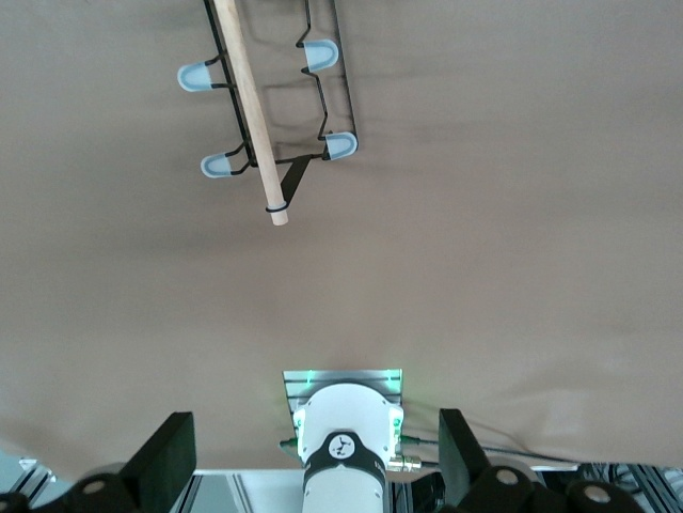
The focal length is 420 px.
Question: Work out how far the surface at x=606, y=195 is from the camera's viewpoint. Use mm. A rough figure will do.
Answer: 506 mm

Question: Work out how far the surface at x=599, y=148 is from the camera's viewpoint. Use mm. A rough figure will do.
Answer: 478 mm

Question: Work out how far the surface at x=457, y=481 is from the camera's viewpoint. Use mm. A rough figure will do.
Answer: 124 mm

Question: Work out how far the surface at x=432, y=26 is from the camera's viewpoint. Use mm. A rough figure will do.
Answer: 424 mm

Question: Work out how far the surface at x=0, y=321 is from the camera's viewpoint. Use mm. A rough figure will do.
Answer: 650 mm

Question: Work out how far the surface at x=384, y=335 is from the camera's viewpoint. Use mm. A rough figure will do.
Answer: 631 mm

